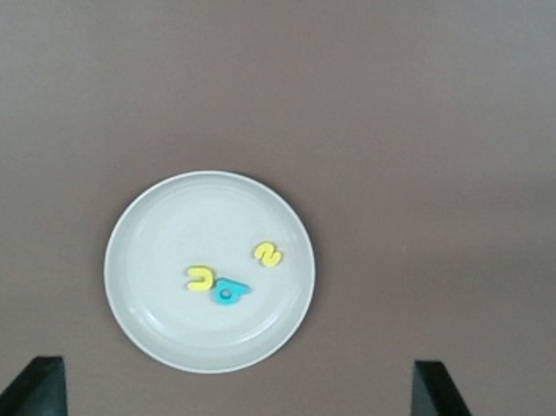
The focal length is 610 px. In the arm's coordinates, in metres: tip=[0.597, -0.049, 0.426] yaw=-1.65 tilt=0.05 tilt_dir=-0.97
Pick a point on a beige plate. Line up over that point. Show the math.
Beige plate: at (189, 217)
Going straight down, the gripper lands at: (253, 180)
Offset right in the image ≈ -0.062 m
Offset up in the image ≈ -0.036 m
Image right, in the arm's axes = (cos(yaw), sin(yaw)) = (cos(-1.65), sin(-1.65)) = (-0.079, -0.997)
Image up, in the arm's axes = (-sin(yaw), cos(yaw)) = (0.997, -0.079)
Move = offset right × image right + offset up × image up = -0.062 × (-0.079, -0.997) + (-0.036) × (0.997, -0.079) = (-0.031, 0.065) m
Goal = tip + move = (0.597, -0.049) + (-0.031, 0.065) = (0.566, 0.016) m
Length of the move = √((-0.031)² + 0.065²) = 0.072 m
Already lined up (within 0.02 m)? 0.072 ≥ 0.02, so no
